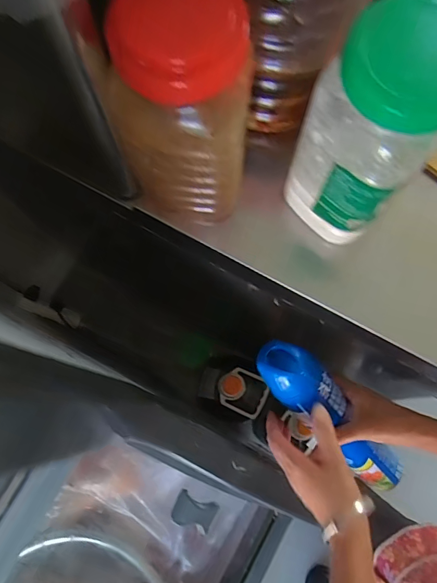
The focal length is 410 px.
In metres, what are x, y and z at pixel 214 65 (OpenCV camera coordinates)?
(-0.002, -0.145, 0.281)

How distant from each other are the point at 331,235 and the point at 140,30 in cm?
24.6

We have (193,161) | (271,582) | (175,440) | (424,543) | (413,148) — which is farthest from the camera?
(271,582)

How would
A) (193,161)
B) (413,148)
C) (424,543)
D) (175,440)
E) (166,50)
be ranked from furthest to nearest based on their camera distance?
(424,543), (175,440), (193,161), (413,148), (166,50)

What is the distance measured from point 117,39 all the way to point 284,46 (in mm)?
161

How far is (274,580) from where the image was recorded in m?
1.012

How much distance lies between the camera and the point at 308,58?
15.08 inches

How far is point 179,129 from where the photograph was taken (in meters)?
0.304

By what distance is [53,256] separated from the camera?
3.351 feet

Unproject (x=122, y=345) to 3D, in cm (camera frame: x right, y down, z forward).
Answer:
(-26.8, 15.3, 113.4)

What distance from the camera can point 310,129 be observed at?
34.1 cm

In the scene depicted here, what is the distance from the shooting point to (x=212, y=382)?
0.889m

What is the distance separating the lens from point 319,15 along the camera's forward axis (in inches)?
13.61

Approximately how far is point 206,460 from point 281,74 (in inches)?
15.37

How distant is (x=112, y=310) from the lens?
1115 mm

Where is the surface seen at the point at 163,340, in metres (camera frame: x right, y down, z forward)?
(-0.150, 0.137, 1.105)

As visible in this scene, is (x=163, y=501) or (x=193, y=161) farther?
(x=163, y=501)

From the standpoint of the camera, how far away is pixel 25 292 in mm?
1031

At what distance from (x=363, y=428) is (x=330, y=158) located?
0.307 meters

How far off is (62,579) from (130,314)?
644 millimetres

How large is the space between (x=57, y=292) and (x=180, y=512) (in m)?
0.760

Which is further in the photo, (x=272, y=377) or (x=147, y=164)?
(x=272, y=377)
